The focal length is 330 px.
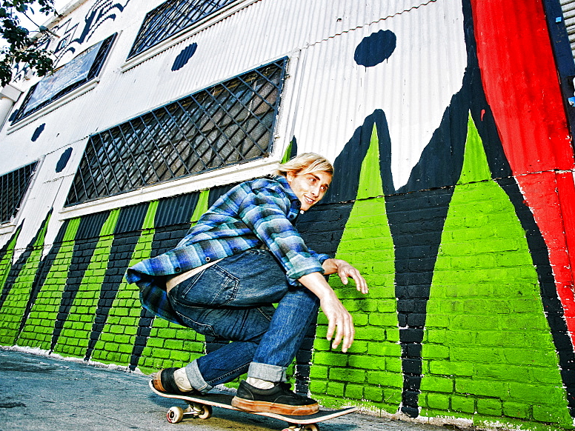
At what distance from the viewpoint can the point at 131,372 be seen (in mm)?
3680

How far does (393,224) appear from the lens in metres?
2.66

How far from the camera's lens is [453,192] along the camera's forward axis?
250 cm

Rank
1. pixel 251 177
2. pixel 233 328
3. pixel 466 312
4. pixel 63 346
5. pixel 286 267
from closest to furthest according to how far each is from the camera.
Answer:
pixel 286 267, pixel 233 328, pixel 466 312, pixel 251 177, pixel 63 346

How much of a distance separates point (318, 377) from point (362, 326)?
0.54 metres

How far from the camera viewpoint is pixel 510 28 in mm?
2849

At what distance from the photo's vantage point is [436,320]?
2196mm

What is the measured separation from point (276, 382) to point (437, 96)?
9.06ft

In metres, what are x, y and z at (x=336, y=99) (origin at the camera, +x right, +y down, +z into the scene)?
(0.55, -1.27, 3.60)

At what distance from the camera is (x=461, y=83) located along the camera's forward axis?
2.86m

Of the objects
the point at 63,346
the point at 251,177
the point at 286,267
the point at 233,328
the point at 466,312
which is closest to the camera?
the point at 286,267

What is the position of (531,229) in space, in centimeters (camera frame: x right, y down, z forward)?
(168, 10, 210)

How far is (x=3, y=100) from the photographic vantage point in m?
11.2

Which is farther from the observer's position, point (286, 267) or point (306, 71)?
point (306, 71)

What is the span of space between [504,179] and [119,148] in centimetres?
580

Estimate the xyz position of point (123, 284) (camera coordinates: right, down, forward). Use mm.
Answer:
(-2092, 894, 4377)

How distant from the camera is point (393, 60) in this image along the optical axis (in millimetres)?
3373

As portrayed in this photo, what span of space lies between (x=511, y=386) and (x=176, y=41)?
7.04m

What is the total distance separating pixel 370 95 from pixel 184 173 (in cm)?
270

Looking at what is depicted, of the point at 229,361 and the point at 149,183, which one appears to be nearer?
the point at 229,361

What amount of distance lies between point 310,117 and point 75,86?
7.28 meters

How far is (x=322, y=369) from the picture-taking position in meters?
2.52

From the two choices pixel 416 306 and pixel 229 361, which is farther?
pixel 416 306
